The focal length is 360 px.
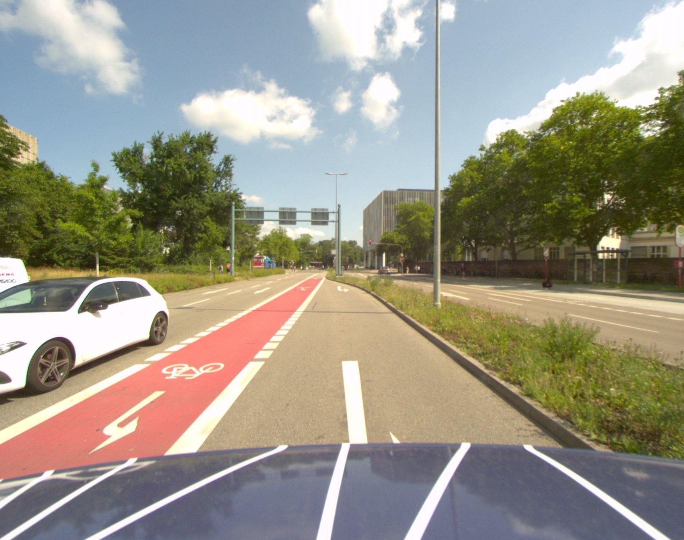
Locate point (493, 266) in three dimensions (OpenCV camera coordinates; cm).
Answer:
(2040, -41, 4744)

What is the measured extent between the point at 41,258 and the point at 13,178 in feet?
41.2

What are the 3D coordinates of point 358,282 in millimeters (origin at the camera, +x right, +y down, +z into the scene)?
(1191, 913, 25401)

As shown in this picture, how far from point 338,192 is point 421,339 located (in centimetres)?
3589

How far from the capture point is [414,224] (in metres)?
75.5

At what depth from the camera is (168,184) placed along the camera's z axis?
141ft

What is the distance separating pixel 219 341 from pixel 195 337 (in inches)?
42.1

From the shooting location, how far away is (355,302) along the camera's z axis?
15691mm

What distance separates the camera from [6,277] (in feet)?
24.5

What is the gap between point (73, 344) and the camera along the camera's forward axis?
505 cm

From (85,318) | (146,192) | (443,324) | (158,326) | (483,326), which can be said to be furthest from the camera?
(146,192)

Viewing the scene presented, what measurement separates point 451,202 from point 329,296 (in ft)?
115

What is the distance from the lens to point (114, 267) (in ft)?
111

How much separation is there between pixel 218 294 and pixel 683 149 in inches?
1233

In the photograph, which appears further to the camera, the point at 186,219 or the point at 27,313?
the point at 186,219

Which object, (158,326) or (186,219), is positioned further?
(186,219)

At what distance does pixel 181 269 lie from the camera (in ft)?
131

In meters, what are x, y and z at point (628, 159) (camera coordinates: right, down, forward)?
(20.76, -7.97, 25.37)

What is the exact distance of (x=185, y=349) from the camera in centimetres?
746

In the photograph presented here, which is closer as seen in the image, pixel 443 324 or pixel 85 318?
pixel 85 318

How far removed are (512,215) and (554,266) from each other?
8.04m

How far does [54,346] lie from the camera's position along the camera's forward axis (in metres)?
4.72

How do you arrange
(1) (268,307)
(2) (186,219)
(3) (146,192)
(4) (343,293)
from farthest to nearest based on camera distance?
(2) (186,219) > (3) (146,192) > (4) (343,293) > (1) (268,307)
